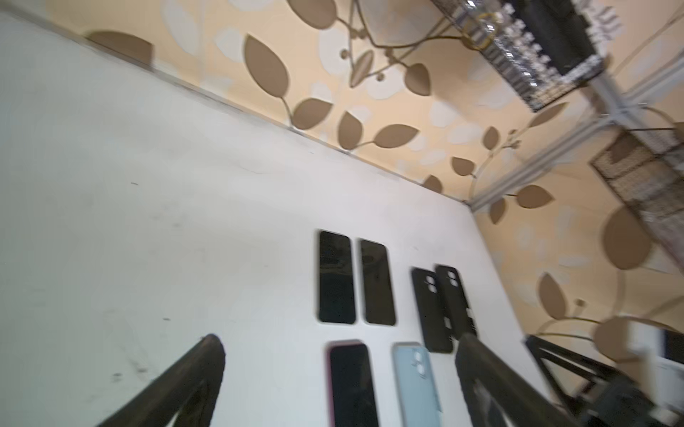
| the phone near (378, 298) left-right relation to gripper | right |
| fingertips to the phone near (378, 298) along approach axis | 0.252 m |
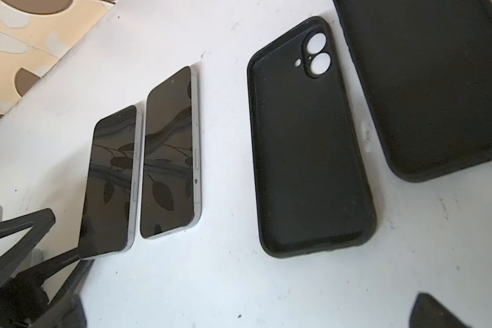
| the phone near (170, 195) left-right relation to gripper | left |
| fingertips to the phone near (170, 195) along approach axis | 0.163 m |
